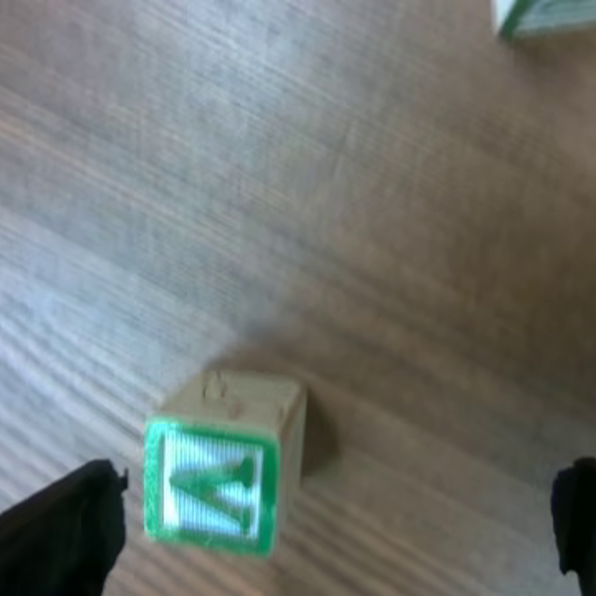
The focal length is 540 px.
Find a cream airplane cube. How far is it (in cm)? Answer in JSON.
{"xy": [225, 429], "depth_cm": 10.9}
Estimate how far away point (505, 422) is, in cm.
13.5
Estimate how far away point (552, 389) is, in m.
0.13
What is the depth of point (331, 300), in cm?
13.3
